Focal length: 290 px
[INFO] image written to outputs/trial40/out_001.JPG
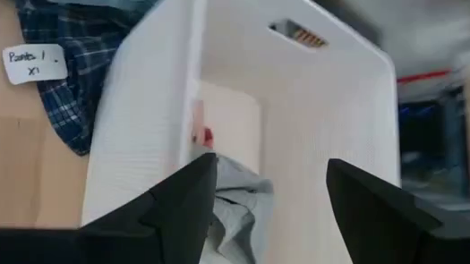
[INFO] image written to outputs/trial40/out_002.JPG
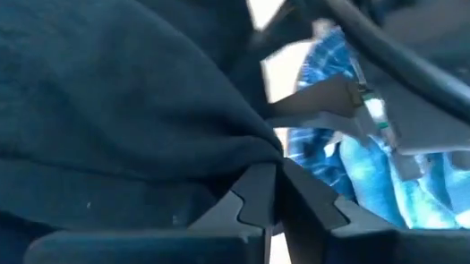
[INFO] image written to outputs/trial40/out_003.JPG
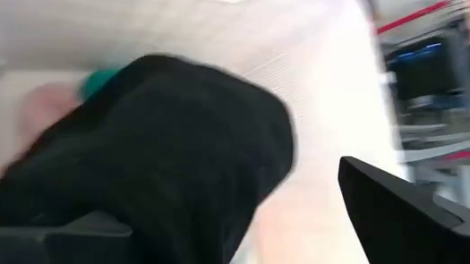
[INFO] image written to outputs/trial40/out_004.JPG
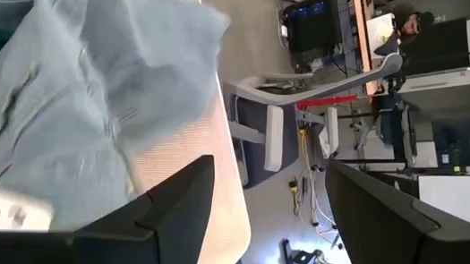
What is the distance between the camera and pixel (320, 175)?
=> 254.5 cm
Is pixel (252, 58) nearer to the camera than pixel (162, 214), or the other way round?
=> Pixel (162, 214)
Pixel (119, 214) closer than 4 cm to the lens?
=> No
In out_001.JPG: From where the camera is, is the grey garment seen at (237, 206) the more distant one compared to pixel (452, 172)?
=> No
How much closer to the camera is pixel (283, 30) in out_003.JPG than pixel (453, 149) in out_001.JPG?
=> 185.0 cm
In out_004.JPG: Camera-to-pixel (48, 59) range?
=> 22.7 cm
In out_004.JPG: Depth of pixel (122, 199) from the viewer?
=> 29.5 cm
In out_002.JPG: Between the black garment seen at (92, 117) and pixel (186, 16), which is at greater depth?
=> Pixel (186, 16)
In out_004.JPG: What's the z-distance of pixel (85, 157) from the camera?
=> 26.7 cm
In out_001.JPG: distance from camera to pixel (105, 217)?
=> 6.4 cm
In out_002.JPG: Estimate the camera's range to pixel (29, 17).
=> 12.7 cm
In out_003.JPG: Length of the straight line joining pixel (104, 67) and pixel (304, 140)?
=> 22.2 cm
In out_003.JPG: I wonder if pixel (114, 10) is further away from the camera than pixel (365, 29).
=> No
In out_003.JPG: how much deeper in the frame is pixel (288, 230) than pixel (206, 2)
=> 11.3 cm
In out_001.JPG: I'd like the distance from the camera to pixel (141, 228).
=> 5.8 cm
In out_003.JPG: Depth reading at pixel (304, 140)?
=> 31.5 cm
